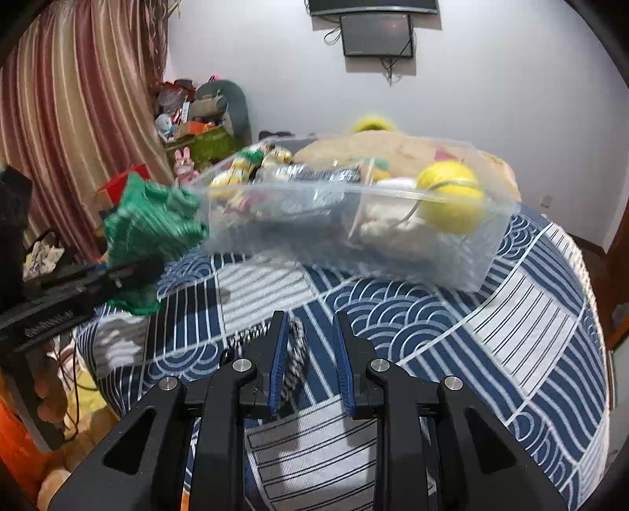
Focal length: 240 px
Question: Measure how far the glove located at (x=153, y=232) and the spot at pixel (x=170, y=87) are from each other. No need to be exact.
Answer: 2018 millimeters

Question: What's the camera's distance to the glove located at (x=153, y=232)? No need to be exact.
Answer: 135 millimeters

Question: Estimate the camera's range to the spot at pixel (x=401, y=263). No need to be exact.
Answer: 156 millimeters

